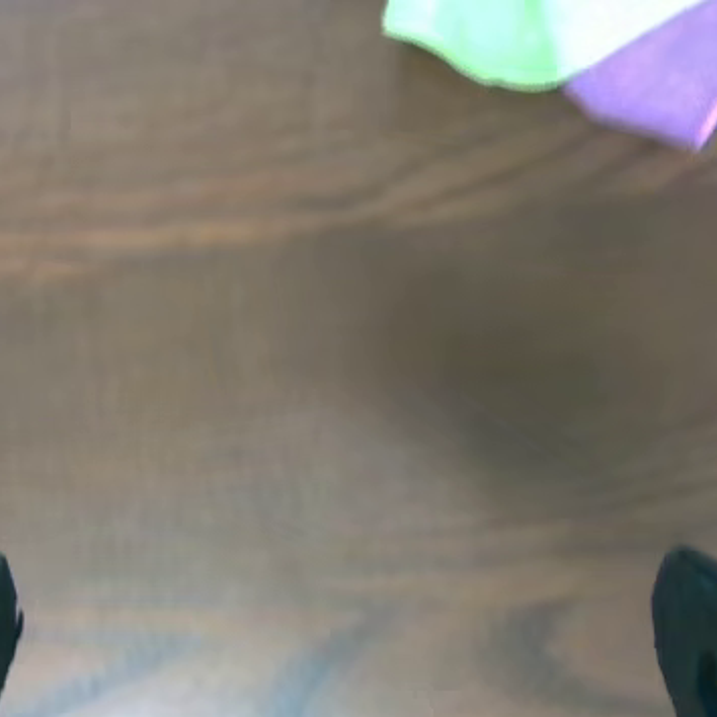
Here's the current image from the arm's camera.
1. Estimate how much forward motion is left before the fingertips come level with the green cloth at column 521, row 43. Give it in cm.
29.3cm
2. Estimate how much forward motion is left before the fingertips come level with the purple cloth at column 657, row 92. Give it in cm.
26.0cm
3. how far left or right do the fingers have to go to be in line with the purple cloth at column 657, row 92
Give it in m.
0.154m to the right
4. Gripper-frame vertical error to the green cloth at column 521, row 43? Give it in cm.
8.0cm up
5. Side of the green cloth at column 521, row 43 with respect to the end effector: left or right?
Right
